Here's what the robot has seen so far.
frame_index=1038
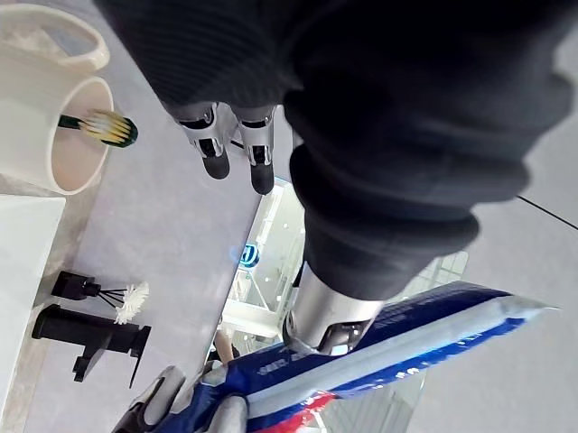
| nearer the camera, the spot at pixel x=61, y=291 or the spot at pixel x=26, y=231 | the spot at pixel x=26, y=231 |
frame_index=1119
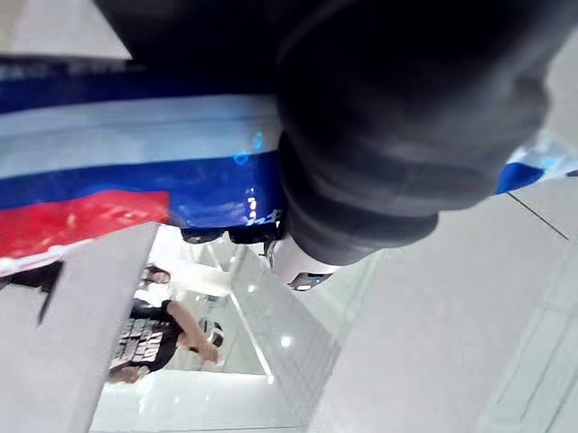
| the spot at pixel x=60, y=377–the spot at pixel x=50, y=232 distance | 24 in |
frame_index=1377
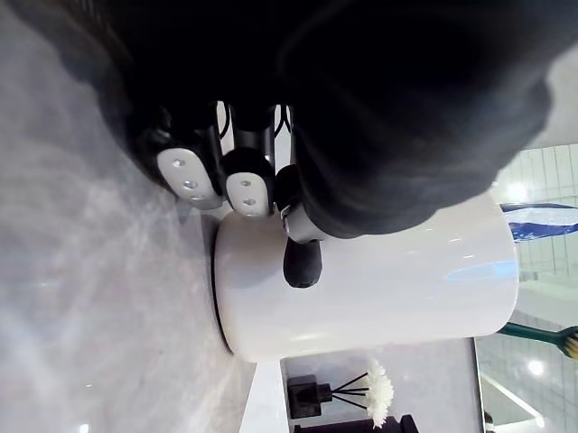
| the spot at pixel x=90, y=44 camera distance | 3 in |
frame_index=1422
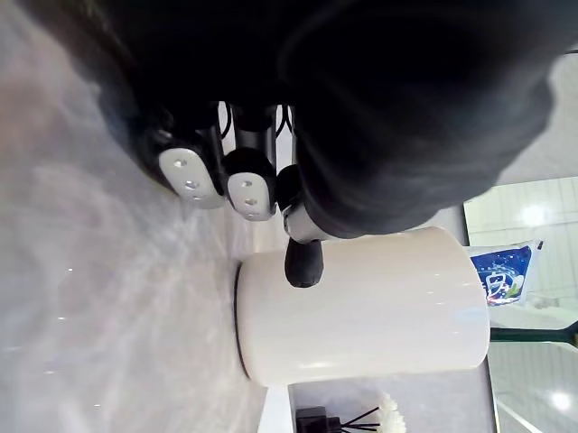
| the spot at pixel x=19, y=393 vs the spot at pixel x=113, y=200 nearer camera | the spot at pixel x=19, y=393 |
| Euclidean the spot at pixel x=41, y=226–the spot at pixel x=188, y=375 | 3 in |
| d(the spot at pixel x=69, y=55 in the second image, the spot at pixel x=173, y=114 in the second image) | 1 in |
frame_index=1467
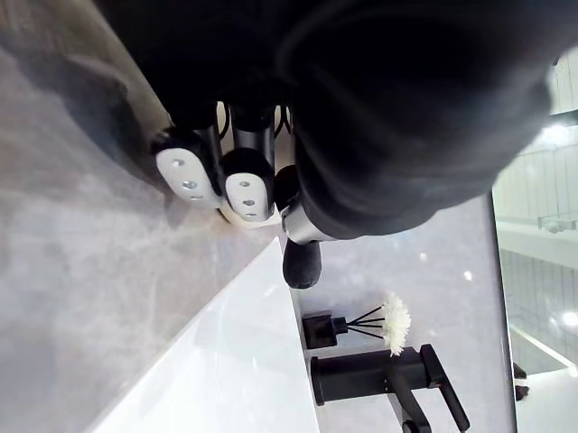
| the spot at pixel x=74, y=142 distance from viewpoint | 3 in |
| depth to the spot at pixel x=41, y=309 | 2 in |
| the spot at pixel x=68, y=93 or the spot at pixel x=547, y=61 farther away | the spot at pixel x=68, y=93 |
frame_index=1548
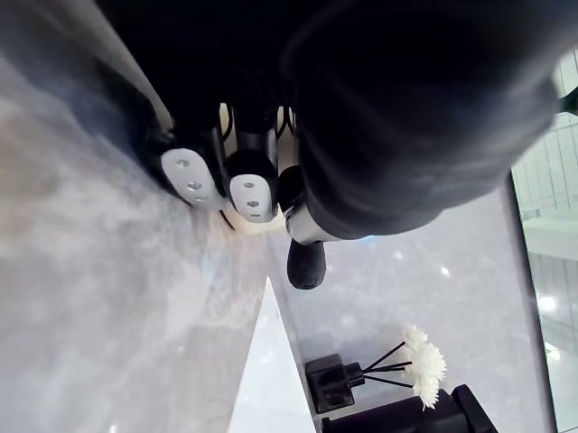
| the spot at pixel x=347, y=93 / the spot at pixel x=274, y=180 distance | 2 in |
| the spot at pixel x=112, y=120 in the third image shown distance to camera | 3 in |
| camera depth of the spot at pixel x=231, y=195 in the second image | 3 in |
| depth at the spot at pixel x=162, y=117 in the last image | 4 in |
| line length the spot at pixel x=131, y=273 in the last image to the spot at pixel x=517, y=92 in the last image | 3 in |
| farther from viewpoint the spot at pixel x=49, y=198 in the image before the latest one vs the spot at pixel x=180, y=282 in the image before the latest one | the spot at pixel x=180, y=282 in the image before the latest one |
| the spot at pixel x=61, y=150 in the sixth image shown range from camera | 2 in |
